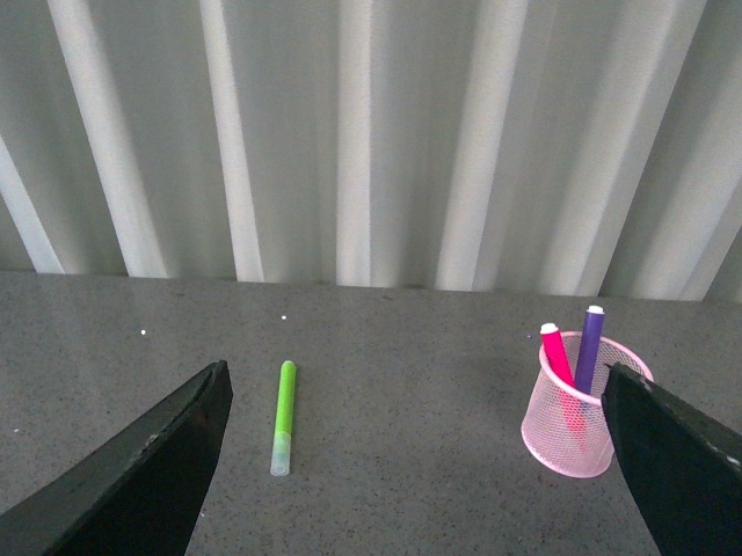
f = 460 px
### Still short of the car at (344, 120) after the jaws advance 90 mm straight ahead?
not visible

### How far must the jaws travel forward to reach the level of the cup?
194 mm

